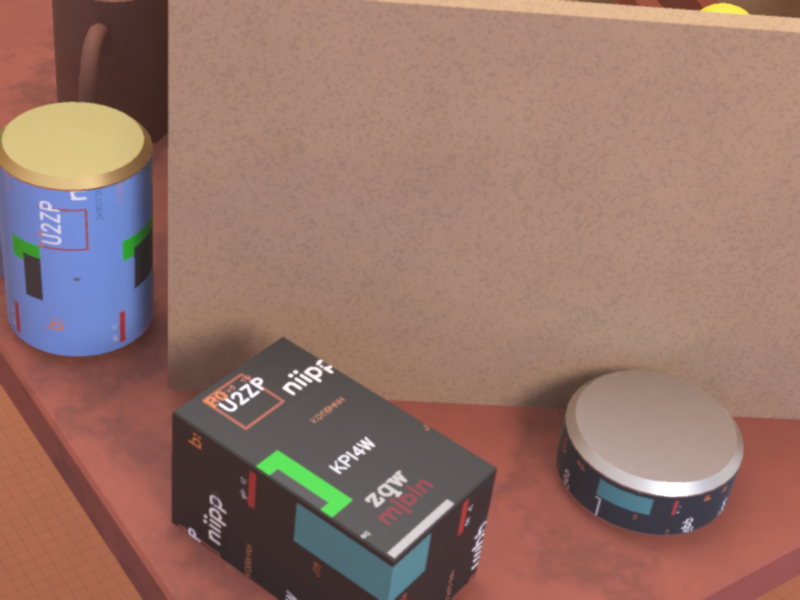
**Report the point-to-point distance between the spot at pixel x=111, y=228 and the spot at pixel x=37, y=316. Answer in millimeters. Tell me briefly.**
66mm

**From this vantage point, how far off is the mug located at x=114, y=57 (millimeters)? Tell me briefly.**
About 835mm from the camera.

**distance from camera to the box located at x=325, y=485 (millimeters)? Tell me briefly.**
580mm from the camera.

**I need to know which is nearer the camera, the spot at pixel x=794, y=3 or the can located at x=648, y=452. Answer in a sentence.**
The can located at x=648, y=452 is closer to the camera.

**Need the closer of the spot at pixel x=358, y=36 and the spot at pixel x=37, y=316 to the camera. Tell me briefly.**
The spot at pixel x=358, y=36.

